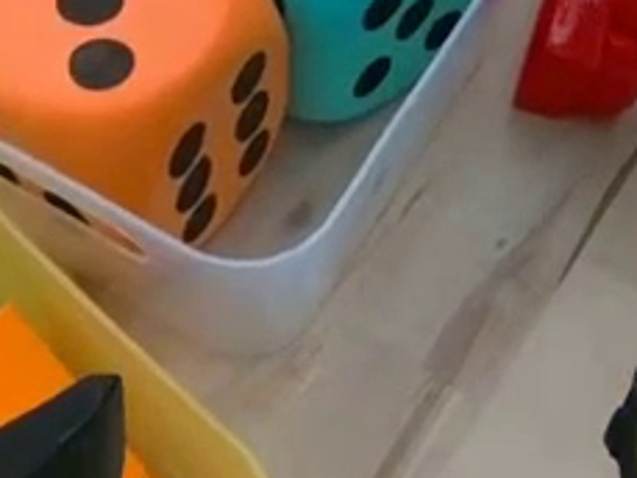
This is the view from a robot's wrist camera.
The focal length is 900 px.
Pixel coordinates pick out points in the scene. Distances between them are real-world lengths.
Q: distance between the spot at pixel (502, 390) and the spot at pixel (279, 268)? No need to be exact. Don't use digits. -> ten centimetres
Q: distance between the spot at pixel (6, 229) and the spot at pixel (446, 132)? No need to be exact. Don't use digits. -> sixteen centimetres
Q: distance between the spot at pixel (454, 421) and the spot at pixel (107, 290)? No need to be exact. Don't use digits. -> twelve centimetres
How far away from the viewer does the spot at pixel (502, 390) sit? No need to be exact. Don't use digits. -> twenty-eight centimetres
Camera distance of the spot at pixel (107, 290)? No need to be exact. Don't use digits. -> twenty-nine centimetres
So how far away from us is the spot at pixel (446, 132) in this picture? No need to be exact. Don't use digits. -> thirty-three centimetres
